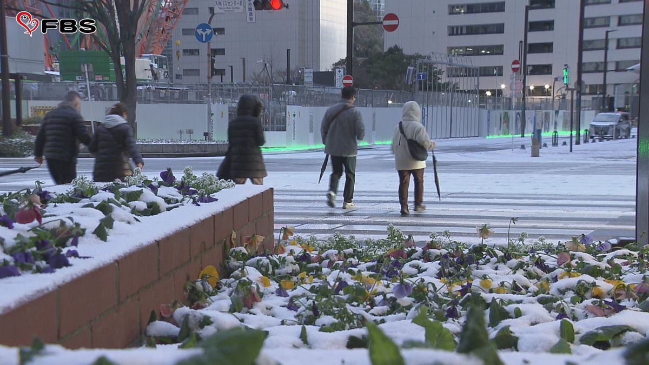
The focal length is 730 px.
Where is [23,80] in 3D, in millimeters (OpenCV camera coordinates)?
(-13039, -4428, 31625)

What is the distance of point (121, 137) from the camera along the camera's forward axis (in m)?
8.34

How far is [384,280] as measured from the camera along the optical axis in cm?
407

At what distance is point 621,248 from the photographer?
507cm

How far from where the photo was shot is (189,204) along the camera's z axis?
410cm

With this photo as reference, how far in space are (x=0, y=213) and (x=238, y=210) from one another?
1386 millimetres

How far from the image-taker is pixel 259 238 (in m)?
4.36

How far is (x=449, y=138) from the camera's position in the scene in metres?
44.4

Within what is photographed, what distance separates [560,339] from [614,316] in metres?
0.64

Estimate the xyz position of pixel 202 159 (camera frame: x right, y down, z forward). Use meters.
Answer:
(-4.07, -0.78, 24.39)

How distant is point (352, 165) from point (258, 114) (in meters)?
2.46

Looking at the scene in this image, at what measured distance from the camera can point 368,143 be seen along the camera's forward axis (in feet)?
122

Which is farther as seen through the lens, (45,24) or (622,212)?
(45,24)

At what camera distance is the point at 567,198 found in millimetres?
12617

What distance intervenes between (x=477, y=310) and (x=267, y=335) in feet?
4.60

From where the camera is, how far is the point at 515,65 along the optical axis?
40.2 m

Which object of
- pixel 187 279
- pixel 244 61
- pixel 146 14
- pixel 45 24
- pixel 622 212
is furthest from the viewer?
pixel 244 61

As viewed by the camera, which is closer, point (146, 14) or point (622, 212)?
point (622, 212)

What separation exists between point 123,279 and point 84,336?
0.34m

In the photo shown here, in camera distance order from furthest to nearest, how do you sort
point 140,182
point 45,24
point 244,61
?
point 244,61, point 45,24, point 140,182

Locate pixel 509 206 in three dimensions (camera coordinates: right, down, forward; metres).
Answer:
(2.90, 0.37, 11.43)

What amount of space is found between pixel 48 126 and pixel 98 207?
565cm
